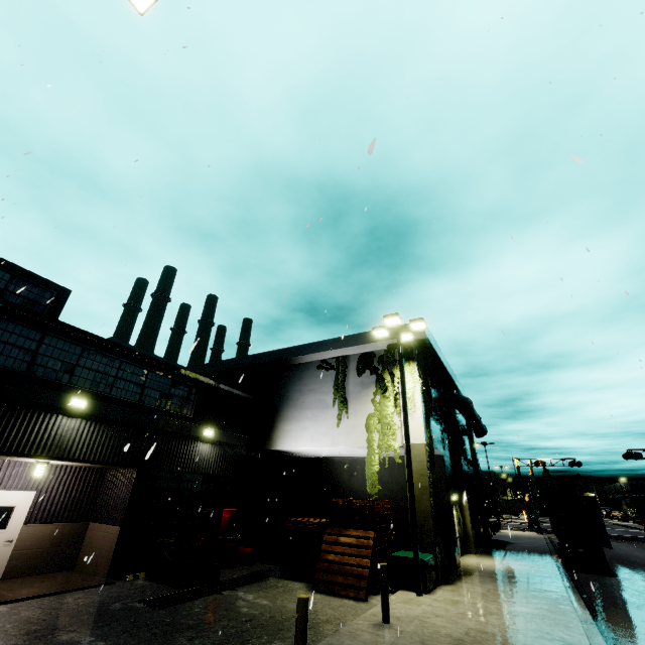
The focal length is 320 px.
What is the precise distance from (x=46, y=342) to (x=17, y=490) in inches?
200

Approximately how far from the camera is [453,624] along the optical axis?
8180 millimetres

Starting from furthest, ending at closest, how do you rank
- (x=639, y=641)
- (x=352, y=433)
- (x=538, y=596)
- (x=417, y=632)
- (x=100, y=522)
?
(x=352, y=433) → (x=100, y=522) → (x=538, y=596) → (x=639, y=641) → (x=417, y=632)

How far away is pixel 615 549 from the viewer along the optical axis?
2762 cm

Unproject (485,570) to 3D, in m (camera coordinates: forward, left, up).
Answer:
(14.87, -7.50, -11.45)

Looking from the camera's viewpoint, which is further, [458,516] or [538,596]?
[458,516]

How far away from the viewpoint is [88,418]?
11.4m

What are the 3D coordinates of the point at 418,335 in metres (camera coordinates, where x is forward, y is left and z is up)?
(15.94, -4.76, -0.62)

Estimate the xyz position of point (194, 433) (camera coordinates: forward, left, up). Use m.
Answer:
(15.04, 5.99, -5.19)

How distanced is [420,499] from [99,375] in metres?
13.5

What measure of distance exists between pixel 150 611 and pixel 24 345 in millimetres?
8733

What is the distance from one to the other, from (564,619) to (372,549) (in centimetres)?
548

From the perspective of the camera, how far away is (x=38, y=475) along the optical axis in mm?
10414

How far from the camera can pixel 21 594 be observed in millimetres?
9039

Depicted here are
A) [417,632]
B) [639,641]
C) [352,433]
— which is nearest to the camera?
[417,632]

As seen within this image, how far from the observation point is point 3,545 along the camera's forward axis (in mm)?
10383

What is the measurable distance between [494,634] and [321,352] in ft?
42.0

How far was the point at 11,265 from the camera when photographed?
503 inches

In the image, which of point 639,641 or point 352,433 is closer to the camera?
point 639,641

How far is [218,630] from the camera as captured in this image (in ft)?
24.7

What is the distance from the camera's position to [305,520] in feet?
43.0

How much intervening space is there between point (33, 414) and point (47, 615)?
535cm

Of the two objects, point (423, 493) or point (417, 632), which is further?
point (423, 493)
